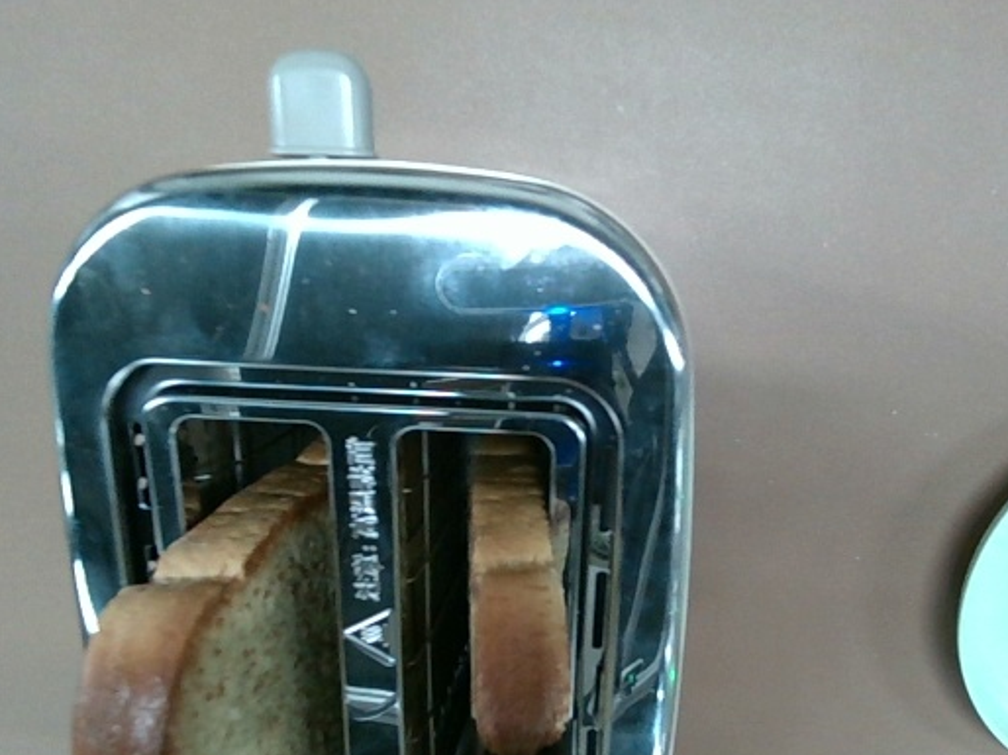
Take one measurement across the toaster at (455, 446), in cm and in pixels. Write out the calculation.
True span: about 14.7 cm
Endpoints: (59, 446), (691, 446)
Apparent span = 691 - 59 = 632 px
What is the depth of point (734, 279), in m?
0.334
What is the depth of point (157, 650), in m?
0.151
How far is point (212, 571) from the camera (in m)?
0.168
